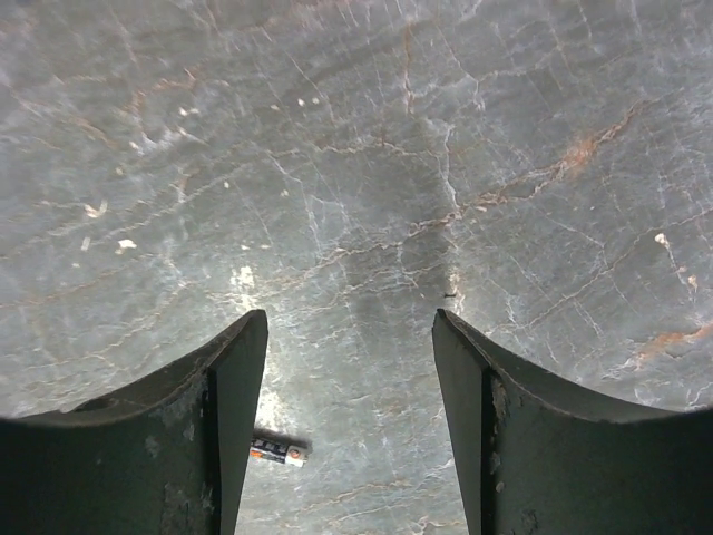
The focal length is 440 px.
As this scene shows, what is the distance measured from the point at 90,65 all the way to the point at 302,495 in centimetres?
25.0

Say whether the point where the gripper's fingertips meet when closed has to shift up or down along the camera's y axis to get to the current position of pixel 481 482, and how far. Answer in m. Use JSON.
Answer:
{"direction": "down", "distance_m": 0.029}

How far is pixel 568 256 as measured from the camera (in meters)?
0.209

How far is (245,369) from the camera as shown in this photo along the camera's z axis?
119 mm

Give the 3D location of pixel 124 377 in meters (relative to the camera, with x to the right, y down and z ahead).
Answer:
(-0.125, 0.059, 0.235)

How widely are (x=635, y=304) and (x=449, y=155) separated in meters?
0.115

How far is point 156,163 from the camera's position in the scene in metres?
0.223

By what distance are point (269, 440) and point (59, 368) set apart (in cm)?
12.4

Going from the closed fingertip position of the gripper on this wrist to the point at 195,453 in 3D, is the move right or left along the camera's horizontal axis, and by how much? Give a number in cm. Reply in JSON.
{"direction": "left", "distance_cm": 2.8}

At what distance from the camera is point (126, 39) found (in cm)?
21.8

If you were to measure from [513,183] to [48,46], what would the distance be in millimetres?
245

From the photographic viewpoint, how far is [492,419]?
0.288 ft

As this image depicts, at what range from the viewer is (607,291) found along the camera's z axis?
0.209 m

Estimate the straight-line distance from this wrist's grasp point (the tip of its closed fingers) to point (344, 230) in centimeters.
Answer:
7.8

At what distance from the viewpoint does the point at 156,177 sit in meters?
0.223

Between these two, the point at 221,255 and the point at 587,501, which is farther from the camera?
the point at 221,255

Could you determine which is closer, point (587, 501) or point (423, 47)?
point (587, 501)

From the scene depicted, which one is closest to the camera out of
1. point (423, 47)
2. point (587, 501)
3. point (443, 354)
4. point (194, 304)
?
point (587, 501)

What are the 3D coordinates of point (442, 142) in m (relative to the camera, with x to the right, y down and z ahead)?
(0.042, -0.061, 0.210)

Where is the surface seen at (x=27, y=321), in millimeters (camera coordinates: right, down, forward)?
(-180, 29, 237)

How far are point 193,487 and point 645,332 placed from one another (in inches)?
8.45

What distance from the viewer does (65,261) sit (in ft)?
0.761

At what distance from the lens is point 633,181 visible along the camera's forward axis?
20.4 cm

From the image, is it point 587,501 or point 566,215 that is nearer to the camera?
point 587,501

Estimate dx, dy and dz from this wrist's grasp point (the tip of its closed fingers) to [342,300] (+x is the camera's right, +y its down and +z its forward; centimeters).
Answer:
(-0.4, -0.2, 7.2)

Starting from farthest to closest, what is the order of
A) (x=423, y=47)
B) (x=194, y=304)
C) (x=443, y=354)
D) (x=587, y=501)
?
(x=194, y=304), (x=423, y=47), (x=443, y=354), (x=587, y=501)
